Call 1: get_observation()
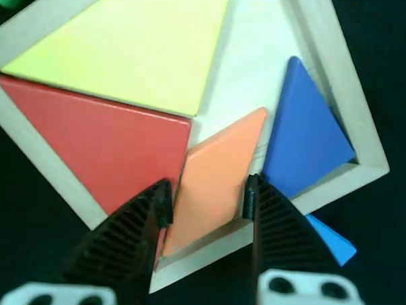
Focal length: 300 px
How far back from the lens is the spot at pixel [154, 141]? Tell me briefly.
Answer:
It's 119 mm away.
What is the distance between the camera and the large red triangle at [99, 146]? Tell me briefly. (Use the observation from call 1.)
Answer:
The camera is 117 mm from the large red triangle at [99, 146].
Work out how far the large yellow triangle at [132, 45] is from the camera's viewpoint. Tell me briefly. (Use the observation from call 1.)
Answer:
Roughly 105 mm from the viewpoint.
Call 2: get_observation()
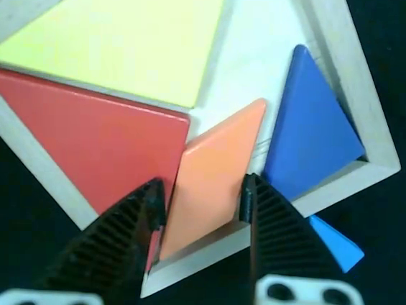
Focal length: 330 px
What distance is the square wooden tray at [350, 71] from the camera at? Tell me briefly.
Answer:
117 mm from the camera.
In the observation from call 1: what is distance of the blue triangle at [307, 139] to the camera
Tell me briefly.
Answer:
126 mm from the camera.
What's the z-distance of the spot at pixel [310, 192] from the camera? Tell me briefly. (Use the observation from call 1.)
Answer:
The camera is 132 mm from the spot at pixel [310, 192].
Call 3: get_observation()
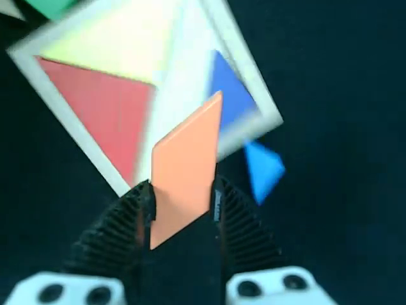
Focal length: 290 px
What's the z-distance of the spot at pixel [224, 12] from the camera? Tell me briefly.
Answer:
176 mm.
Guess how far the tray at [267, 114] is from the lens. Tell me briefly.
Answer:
Looks like 192 mm.
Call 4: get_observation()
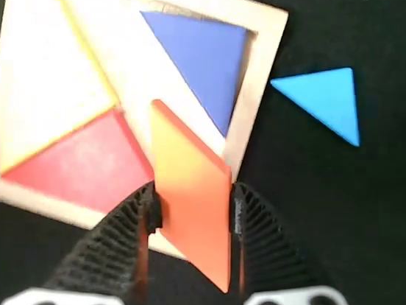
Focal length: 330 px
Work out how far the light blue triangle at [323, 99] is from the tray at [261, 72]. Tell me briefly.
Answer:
Roughly 29 mm in a straight line.
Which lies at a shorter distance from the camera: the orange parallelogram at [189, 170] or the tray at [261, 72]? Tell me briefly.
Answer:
The orange parallelogram is closer.
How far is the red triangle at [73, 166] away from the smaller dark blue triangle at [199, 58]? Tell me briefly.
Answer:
It comes to 80 mm.
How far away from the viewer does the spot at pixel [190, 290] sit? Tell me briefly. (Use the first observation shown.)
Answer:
I'd estimate 154 mm.
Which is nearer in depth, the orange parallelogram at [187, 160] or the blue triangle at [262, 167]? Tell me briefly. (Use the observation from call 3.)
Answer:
The orange parallelogram is closest.
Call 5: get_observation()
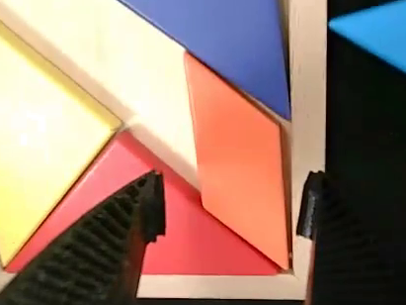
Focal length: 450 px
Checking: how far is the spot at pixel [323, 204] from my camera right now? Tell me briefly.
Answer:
It's about 111 mm away.
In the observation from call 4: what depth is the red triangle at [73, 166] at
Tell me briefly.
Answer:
It's roughly 165 mm from the lens.
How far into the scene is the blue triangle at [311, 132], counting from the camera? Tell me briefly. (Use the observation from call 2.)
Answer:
Approximately 125 mm.
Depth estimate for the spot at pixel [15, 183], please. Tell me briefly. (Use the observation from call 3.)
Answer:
187 mm or so.
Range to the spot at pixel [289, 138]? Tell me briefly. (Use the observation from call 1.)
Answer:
The camera is 125 mm from the spot at pixel [289, 138].
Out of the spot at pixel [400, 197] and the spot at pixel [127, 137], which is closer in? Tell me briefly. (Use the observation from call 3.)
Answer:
It's the spot at pixel [127, 137].
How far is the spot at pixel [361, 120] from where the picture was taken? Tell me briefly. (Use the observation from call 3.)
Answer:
It's 212 mm away.
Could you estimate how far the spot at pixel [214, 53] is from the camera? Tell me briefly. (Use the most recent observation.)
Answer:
Close to 123 mm.
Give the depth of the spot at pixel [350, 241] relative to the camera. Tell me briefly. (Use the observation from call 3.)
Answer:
Close to 239 mm.
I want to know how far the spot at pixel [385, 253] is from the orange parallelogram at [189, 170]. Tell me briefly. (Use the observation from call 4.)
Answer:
108 mm or so.
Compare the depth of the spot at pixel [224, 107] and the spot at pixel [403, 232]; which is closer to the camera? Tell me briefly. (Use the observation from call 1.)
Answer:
The spot at pixel [224, 107].
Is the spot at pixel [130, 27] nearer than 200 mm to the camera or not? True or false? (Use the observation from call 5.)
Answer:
true
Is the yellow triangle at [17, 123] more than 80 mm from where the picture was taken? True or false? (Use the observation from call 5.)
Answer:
true
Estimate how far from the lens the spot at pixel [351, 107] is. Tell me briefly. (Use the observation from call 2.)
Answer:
Somewhere near 122 mm.
